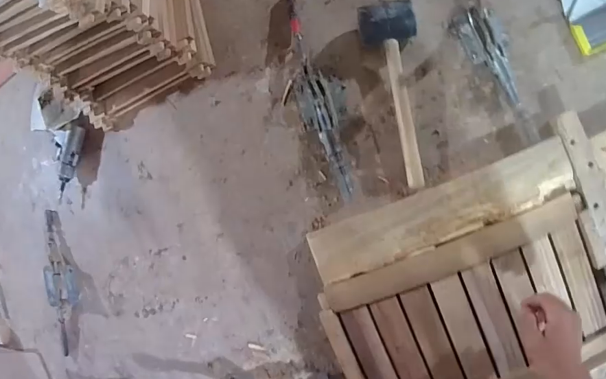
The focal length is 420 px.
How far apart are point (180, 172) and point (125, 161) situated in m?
0.143

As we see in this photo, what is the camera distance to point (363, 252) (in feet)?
2.126

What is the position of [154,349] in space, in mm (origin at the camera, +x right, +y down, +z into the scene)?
(-323, 346, 816)

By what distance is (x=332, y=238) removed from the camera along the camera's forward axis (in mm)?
657

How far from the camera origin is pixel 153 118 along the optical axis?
816 mm

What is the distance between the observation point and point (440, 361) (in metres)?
0.630

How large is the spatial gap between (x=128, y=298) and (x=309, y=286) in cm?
40.8

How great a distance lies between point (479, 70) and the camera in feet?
2.070

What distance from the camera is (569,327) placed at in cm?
43.6

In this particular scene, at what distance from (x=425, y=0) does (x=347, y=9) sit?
0.459 feet

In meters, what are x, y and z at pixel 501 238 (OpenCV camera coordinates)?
(0.301, 0.085, 0.602)

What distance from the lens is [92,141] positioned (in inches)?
33.23

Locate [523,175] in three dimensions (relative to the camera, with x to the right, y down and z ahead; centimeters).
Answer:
(33.1, -1.2, 57.9)

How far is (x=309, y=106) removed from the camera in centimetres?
71.6

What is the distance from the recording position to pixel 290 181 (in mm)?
731

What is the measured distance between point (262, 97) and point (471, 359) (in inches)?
22.63
